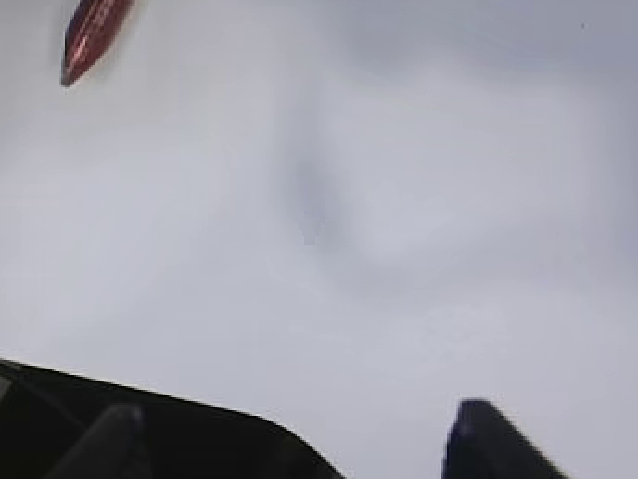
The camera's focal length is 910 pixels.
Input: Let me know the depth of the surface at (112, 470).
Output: 0.098 m
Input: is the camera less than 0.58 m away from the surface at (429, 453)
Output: Yes
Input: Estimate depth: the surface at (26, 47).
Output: 0.310 m
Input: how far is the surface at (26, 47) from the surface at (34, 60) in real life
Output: 0.005 m
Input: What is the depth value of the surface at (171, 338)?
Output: 0.321 m
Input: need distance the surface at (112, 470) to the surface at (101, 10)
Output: 0.222 m
